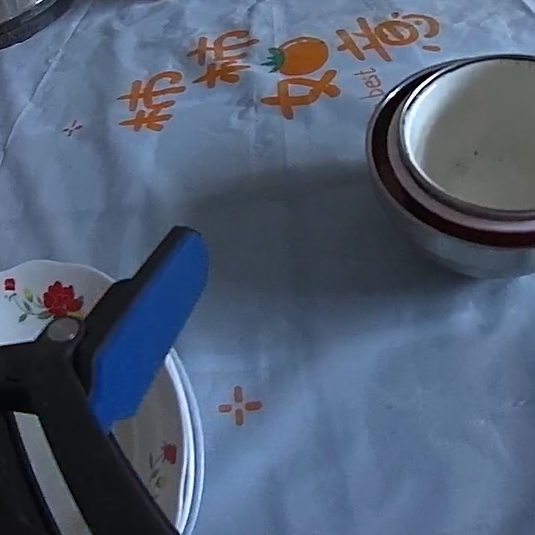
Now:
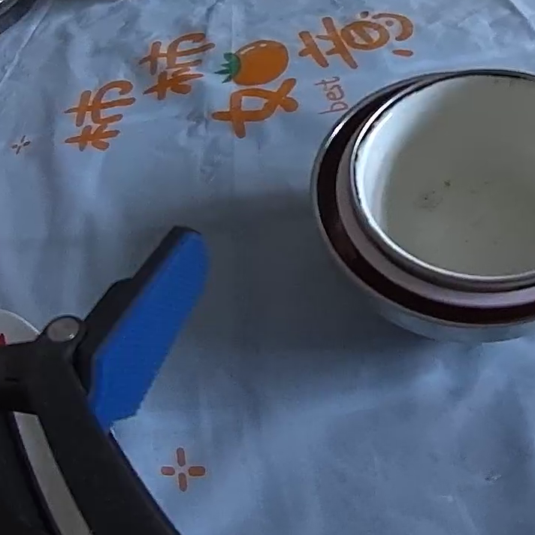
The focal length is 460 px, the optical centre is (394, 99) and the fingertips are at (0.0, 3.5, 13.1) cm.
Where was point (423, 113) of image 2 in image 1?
[457, 89]
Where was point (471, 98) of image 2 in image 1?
[496, 78]
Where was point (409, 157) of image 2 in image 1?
[445, 126]
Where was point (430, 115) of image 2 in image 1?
[462, 91]
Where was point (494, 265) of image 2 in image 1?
[523, 202]
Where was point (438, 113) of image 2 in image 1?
[469, 90]
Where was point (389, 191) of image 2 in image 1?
[428, 154]
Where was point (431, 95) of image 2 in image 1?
[463, 74]
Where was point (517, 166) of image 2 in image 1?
out of view
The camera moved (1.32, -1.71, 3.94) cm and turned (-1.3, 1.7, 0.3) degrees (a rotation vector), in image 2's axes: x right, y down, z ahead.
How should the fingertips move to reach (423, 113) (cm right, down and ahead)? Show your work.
In image 1: (457, 89)
Lens distortion: small
Corrected for the turn = (457, 89) rotated by (1.3, -1.7, -0.3) degrees = (443, 78)
Parallax in y = 78 − 113 = -35 px
Pixels from centre = 78 − 99 = -21 px
Depth = (focal length × move down − pixels from centre × move ahead) / parallax = (460 × (-1.71) − (-21) × 3.94) / (-35) = (-786.6 − (-82.74)) / (-35) = -703.86 / (-35) = 20.1 cm
Right of the camera = (x − centre x) × depth / focal length = (423 − 394) × 20.1 / 460 = 1.3 cm
Down from the camera = (y − centre y) × depth / focal length = (113 − 99) × 20.1 / 460 = 0.6 cm
Offset = (right, down, depth) − fingertips = (1.3, 0.6, 20.1) − (0.0, 3.5, 13.1) = (1.3, -2.9, 7.0) cm
Is that point where the fingertips would close? no
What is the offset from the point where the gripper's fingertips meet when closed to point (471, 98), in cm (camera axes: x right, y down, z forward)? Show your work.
In image 1: (496, 78)
Lens distortion: small
Corrected for the turn = (496, 78) rotated by (1.3, -1.7, -0.3) degrees = (482, 67)
Parallax in y = 67 − 98 = -31 px
Pixels from centre = 67 − 99 = -32 px
Depth = (focal length × move down − pixels from centre × move ahead) / parallax = (460 × (-1.71) − (-32) × 3.94) / (-31) = (-786.6 − (-126.08)) / (-31) = -660.52 / (-31) = 21.3 cm
Right of the camera = (x − centre x) × depth / focal length = (471 − 394) × 21.3 / 460 = 3.6 cm
Down from the camera = (y − centre y) × depth / focal length = (98 − 99) × 21.3 / 460 = 0.0 cm
Offset = (right, down, depth) − fingertips = (3.6, 0.0, 21.3) − (0.0, 3.5, 13.1) = (3.6, -3.5, 8.2) cm
Is that point where the fingertips would close? no
